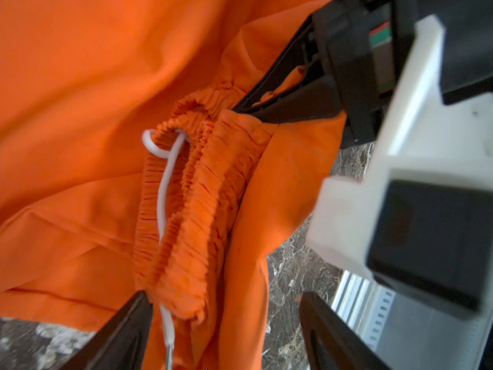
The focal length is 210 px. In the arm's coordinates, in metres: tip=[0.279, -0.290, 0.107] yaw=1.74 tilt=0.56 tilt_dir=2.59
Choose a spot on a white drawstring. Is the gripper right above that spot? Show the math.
White drawstring: pixel (169, 154)
Spot straight below the gripper: (214, 281)
Error right in the image ≈ -0.017 m
Error up in the image ≈ 0.066 m
Image right, in the arm's axes = (cos(yaw), sin(yaw)) = (cos(1.74), sin(1.74)) = (-0.168, 0.986)
Image up, in the arm's axes = (-sin(yaw), cos(yaw)) = (-0.986, -0.168)
Move = error right × image right + error up × image up = -0.017 × (-0.168, 0.986) + 0.066 × (-0.986, -0.168) = (-0.062, -0.028) m
Target = tip + move = (0.279, -0.290) + (-0.062, -0.028) = (0.217, -0.318) m
Length of the move = √((-0.062)² + (-0.028)²) = 0.068 m
Lined up (within 0.02 m)? 0.068 ≥ 0.02, so no
